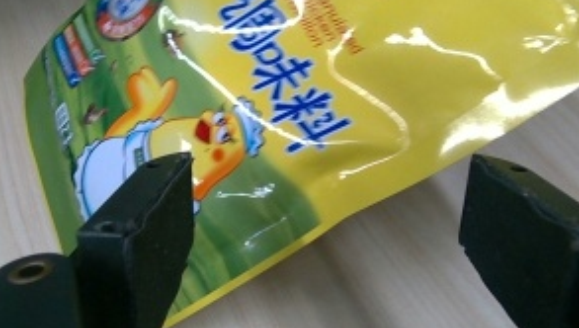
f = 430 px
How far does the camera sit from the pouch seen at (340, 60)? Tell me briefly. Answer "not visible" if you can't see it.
Maybe 129 mm.
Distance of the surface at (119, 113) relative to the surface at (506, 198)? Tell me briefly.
~127 mm
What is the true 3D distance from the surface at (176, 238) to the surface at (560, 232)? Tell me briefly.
~68 mm
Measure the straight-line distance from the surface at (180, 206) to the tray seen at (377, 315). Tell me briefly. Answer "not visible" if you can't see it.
not visible
